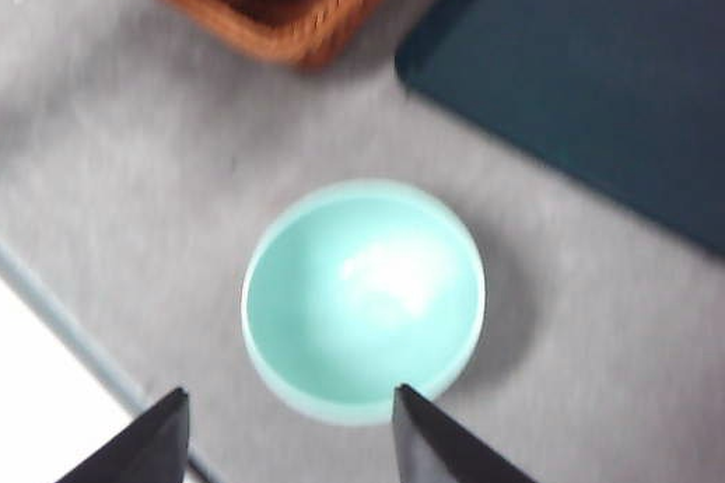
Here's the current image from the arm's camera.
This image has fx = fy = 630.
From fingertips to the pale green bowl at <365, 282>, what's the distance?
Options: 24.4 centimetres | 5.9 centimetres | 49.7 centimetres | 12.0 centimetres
24.4 centimetres

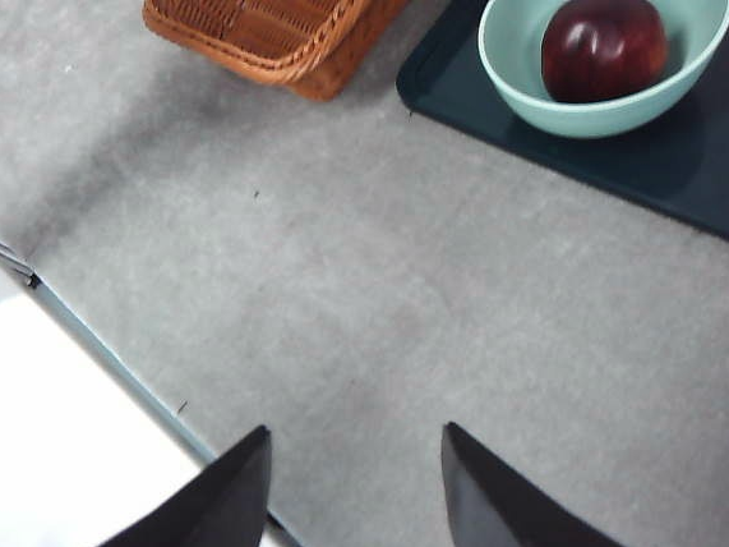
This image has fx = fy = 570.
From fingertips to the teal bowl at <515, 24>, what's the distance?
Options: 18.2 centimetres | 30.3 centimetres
30.3 centimetres

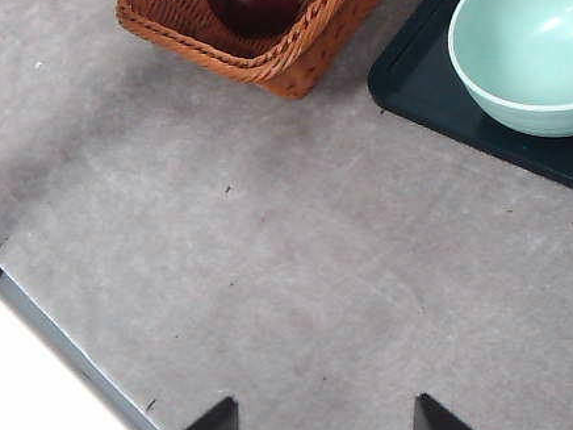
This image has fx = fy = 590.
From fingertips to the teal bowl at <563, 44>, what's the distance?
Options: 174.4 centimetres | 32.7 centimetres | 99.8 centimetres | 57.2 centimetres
32.7 centimetres

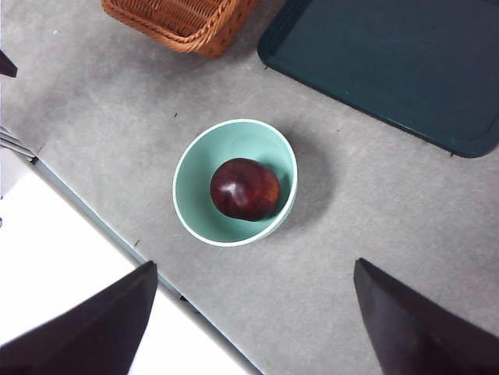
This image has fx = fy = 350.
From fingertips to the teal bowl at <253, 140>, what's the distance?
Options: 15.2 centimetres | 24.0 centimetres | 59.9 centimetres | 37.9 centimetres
24.0 centimetres

